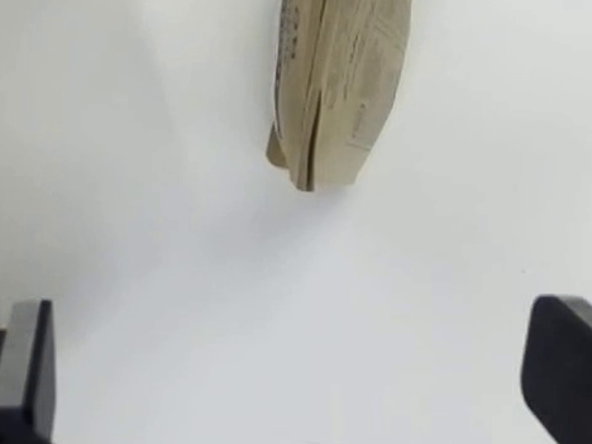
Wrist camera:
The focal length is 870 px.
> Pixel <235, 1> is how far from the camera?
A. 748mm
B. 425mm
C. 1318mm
B.
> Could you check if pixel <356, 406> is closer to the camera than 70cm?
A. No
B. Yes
B.
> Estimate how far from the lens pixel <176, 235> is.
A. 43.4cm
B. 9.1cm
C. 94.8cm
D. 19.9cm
A.
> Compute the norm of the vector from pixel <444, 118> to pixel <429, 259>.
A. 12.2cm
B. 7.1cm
B.
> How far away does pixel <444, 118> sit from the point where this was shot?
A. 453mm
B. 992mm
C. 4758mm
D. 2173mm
A.
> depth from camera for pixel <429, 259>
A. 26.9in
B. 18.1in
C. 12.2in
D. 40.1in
B.
